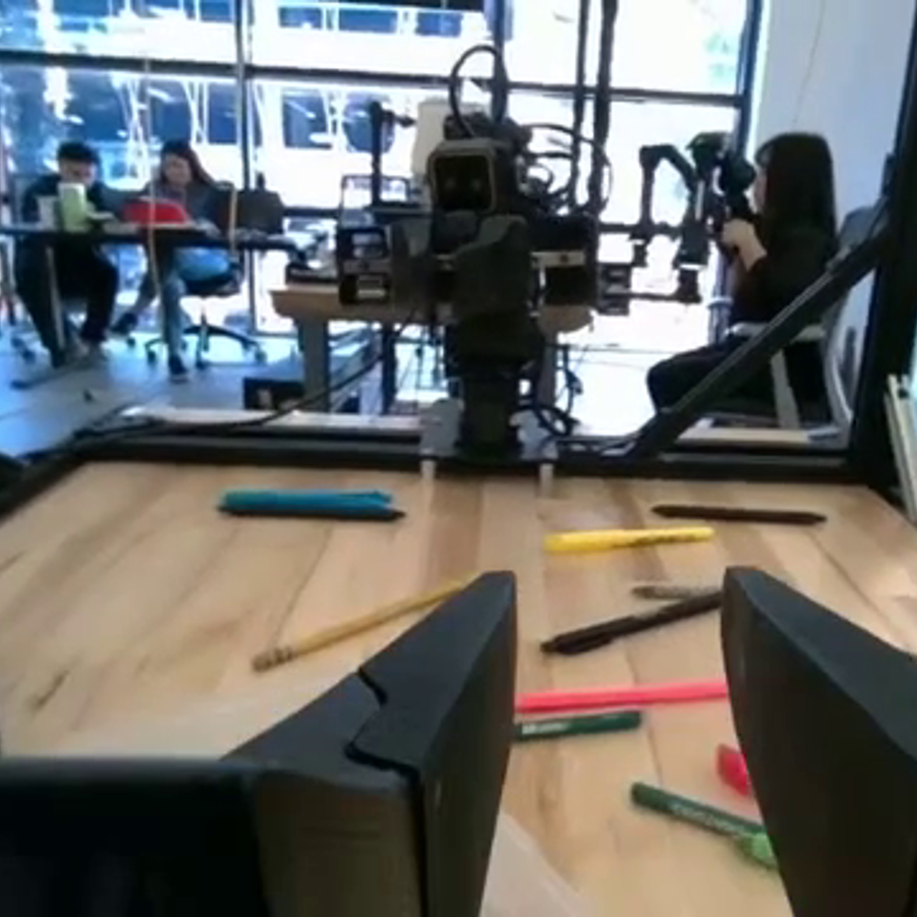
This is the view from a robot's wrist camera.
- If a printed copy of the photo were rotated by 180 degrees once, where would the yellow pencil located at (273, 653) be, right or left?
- Right.
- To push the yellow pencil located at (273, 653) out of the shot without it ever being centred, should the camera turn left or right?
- Right.
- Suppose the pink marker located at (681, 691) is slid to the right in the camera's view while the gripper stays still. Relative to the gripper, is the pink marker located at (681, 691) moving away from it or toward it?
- Away from it.
